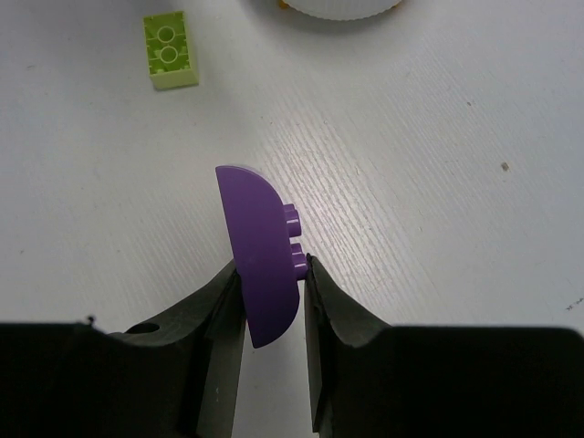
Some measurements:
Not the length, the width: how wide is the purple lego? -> 2.3 cm
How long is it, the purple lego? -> 5.6 cm
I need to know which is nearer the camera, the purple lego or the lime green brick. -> the purple lego
